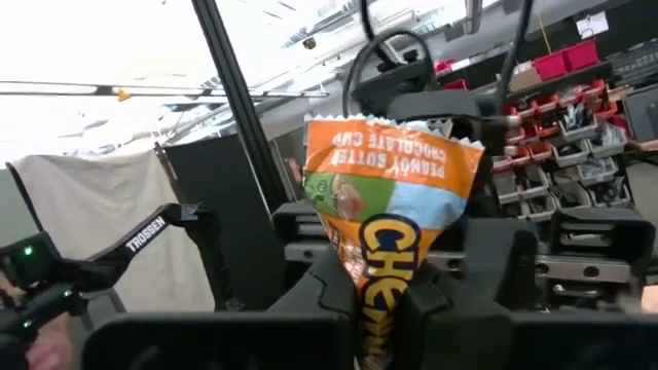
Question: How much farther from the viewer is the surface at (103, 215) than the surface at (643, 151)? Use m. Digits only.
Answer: 0.37

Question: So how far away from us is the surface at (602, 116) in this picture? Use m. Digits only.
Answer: 1.71

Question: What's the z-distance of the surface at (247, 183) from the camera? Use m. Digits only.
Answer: 3.14

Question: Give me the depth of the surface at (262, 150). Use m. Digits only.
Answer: 0.64

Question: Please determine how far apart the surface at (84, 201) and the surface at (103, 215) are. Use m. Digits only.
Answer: 0.13

